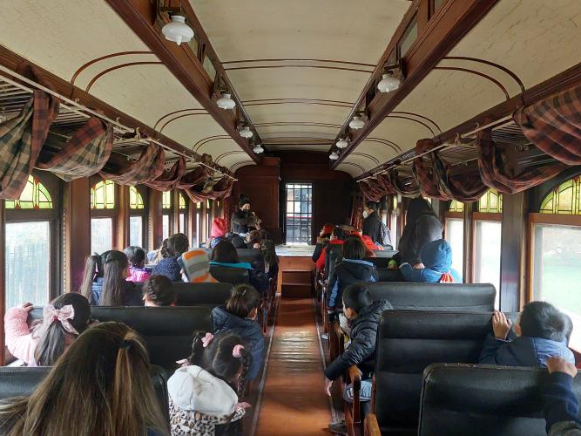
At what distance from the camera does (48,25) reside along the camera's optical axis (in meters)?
2.26

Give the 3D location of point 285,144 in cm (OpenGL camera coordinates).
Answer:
(-12, 184, -1094)

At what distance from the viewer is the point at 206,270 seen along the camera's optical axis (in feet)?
13.6

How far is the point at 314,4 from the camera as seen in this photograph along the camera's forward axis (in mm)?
3177

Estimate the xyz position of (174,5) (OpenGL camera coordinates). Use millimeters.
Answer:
(-720, 1323, -2759)

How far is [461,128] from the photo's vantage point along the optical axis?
3.88 m

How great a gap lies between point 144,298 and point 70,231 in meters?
1.25

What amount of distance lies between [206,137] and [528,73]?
467 cm

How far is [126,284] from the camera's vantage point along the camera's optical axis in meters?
3.33

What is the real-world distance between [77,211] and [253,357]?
2.25 metres

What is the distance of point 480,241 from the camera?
5.28m

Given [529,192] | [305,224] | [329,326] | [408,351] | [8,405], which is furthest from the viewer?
[305,224]

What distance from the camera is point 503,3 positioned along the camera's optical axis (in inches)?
79.0

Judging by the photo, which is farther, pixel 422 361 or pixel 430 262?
pixel 430 262

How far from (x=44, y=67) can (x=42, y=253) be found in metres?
1.80

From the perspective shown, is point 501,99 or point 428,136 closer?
point 501,99

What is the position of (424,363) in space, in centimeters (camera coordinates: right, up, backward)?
(76, -82, -244)

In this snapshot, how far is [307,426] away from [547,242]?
2.57m

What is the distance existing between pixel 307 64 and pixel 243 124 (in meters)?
2.67

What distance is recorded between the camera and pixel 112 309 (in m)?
2.64

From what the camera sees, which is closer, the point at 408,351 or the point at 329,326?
the point at 408,351

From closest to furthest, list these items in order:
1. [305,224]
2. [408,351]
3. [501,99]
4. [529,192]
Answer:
[408,351]
[501,99]
[529,192]
[305,224]

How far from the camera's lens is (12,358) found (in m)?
3.29
